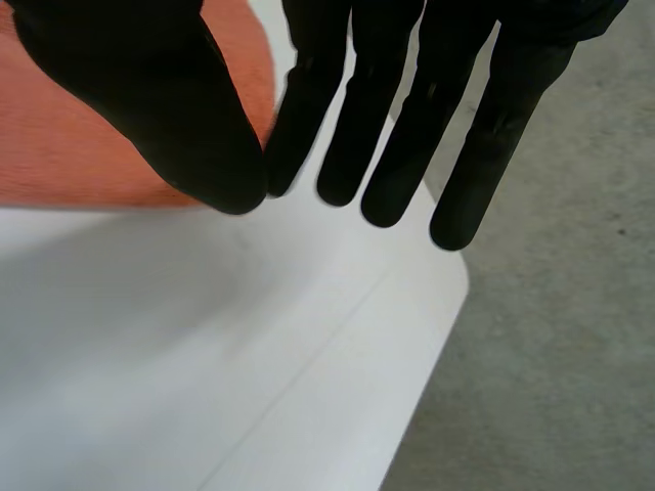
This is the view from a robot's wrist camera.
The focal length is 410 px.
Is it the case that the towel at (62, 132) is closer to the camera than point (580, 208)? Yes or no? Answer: yes
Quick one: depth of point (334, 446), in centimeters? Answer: About 30.9cm from the camera.
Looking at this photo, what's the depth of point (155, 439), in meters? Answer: I'd say 0.218m.
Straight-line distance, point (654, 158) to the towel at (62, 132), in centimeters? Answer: Approximately 59.2cm.
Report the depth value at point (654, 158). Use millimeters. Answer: Point (654, 158) sits about 470mm away.
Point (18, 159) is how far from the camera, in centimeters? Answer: That's 21.3cm.
